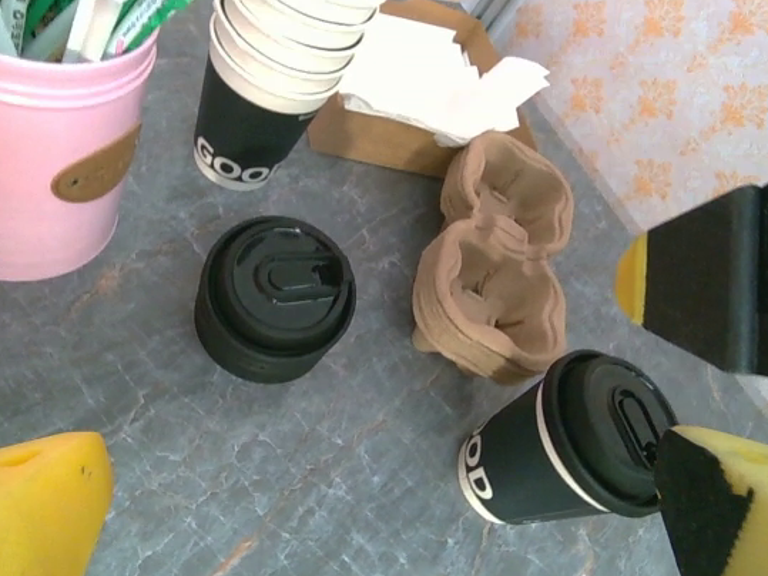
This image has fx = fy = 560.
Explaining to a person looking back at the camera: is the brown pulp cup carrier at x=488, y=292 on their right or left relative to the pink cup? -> left
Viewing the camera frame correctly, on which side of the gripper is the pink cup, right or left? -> left
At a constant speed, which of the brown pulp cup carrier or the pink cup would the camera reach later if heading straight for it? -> the brown pulp cup carrier
